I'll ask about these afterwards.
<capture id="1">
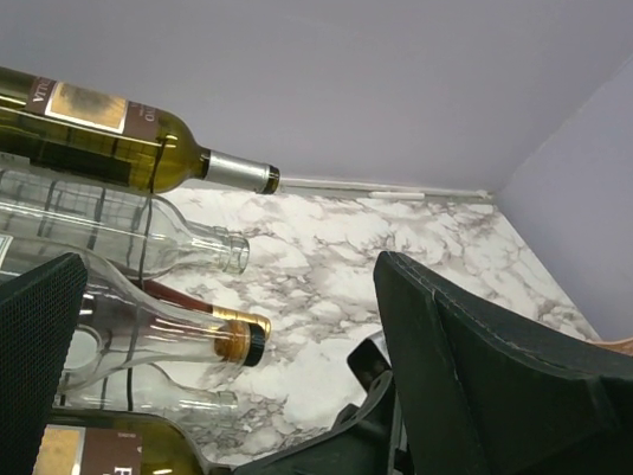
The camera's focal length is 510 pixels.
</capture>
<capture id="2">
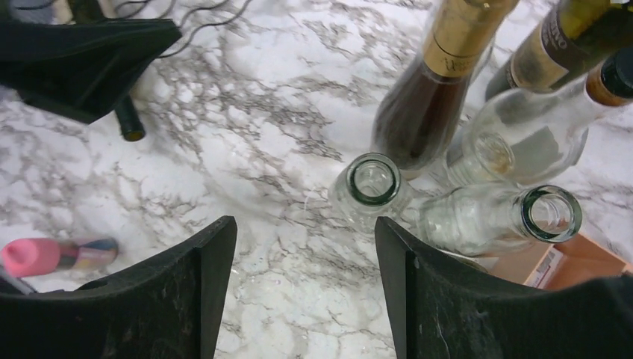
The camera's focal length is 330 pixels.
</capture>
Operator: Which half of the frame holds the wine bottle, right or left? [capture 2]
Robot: right
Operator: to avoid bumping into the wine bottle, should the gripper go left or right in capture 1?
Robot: right
